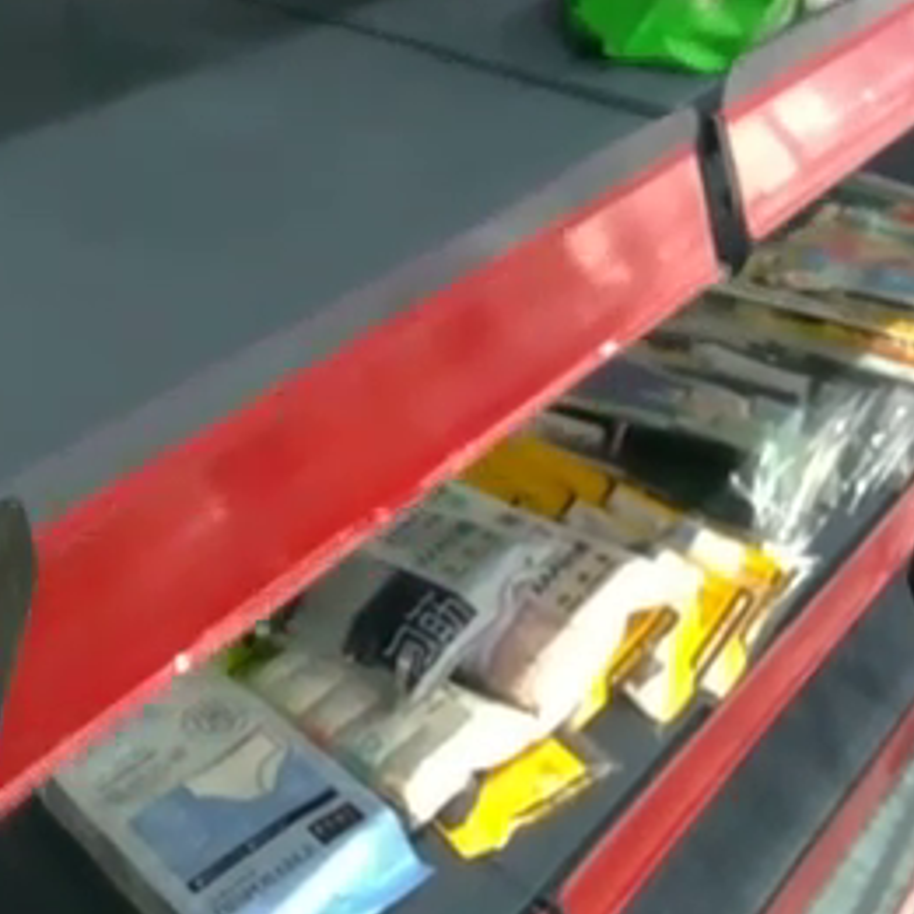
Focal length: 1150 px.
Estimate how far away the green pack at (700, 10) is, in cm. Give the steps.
Physical span ≈ 6.6 cm
Endpoints: (572, 10), (796, 10)
Span in the image = 796 - 572 = 224 px
Depth = focal length × physical span / span in the image = 1150 × 6.6 / 224 = 33.9 cm
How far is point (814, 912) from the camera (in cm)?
107.0
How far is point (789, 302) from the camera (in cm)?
95.6
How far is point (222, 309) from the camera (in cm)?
24.1
